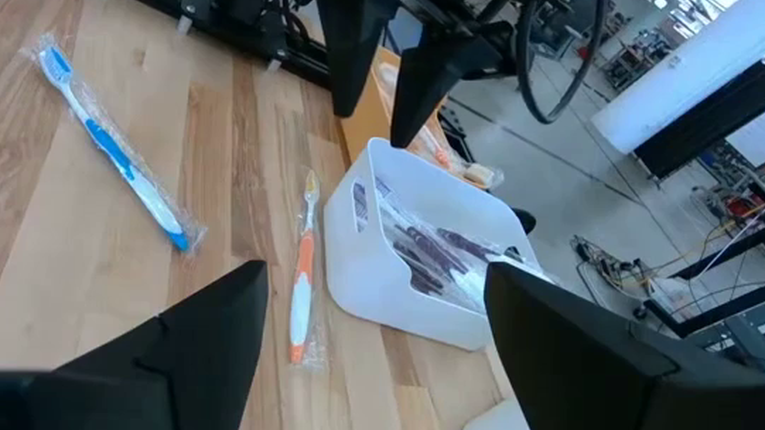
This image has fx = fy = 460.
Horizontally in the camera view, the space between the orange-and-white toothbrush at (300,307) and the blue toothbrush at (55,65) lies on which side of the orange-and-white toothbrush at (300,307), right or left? Left
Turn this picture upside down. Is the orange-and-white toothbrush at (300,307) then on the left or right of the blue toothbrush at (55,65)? Left
